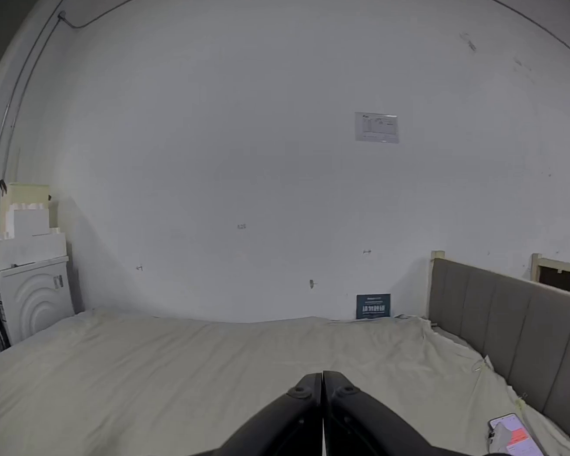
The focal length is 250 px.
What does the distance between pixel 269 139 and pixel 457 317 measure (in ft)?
3.817

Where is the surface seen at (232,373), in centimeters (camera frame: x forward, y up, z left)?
(66.6, -43.7, 17.9)

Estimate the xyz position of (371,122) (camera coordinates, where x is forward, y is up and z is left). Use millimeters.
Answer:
(1155, 553, -418)

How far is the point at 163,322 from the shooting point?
1125mm

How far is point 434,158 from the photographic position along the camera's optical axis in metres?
1.115

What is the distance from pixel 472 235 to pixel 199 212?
4.793 ft

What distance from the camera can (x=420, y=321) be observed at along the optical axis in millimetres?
928

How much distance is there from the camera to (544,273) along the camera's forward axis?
932mm

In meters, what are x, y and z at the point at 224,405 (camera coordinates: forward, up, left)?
(0.509, -0.437, 0.174)

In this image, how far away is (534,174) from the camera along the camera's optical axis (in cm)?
101.6

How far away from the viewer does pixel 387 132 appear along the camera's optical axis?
1.146m

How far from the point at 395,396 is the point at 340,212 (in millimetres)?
850

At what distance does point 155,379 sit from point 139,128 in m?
1.363

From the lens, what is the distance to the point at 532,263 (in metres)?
1.013

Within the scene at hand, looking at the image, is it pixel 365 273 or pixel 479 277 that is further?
pixel 365 273

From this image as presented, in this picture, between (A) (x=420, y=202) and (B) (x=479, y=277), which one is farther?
(A) (x=420, y=202)

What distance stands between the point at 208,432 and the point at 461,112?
1.778m

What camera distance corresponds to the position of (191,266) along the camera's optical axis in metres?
1.246

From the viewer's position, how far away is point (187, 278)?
4.093 feet

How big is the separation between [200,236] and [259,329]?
0.559 meters

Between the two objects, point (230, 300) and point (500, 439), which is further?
point (230, 300)

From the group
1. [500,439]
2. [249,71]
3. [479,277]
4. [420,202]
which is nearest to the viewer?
[500,439]

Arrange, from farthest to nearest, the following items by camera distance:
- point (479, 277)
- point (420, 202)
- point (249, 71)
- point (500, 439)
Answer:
point (249, 71) → point (420, 202) → point (479, 277) → point (500, 439)
